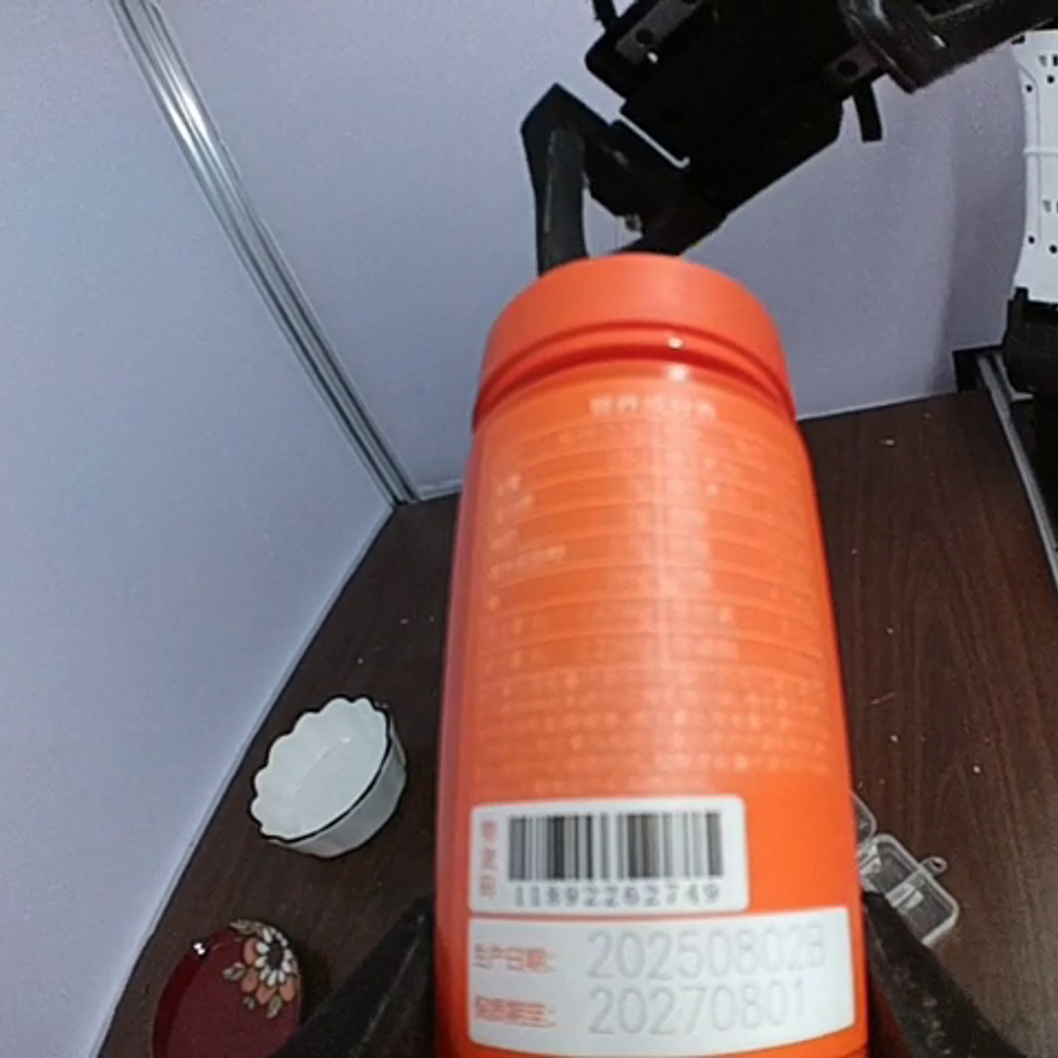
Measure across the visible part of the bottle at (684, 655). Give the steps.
True size ~ 4.6 cm
Opposite edges: (448, 655), (836, 655)
Apparent size = 836 - 448 = 388 px
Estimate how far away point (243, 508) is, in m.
0.719
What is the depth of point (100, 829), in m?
0.490
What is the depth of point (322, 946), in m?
0.433
